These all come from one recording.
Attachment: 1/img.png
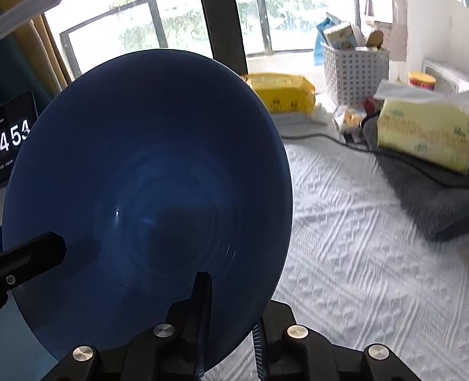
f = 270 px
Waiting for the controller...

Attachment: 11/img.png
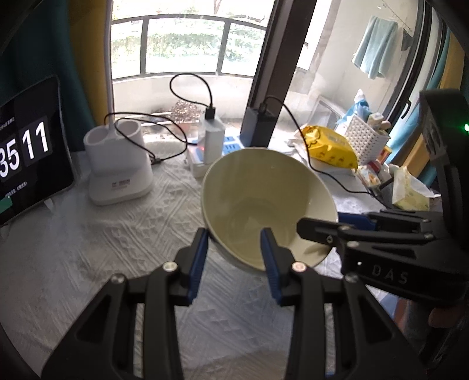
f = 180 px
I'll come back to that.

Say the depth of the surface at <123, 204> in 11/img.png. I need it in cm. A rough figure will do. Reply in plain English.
21 cm or so.

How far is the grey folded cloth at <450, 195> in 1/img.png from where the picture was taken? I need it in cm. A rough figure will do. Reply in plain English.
It's about 21 cm away.

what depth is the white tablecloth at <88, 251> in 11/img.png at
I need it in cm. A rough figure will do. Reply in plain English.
I'd estimate 15 cm.

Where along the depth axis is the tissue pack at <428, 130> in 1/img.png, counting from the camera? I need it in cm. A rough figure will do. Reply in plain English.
It's about 23 cm away.

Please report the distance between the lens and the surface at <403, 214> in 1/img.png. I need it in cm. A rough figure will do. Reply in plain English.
Roughly 23 cm from the viewpoint.

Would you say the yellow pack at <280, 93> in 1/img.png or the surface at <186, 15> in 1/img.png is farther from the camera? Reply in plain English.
The more distant is the surface at <186, 15> in 1/img.png.

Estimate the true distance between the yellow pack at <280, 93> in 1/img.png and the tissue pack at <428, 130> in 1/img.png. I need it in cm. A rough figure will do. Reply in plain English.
It comes to 22 cm.

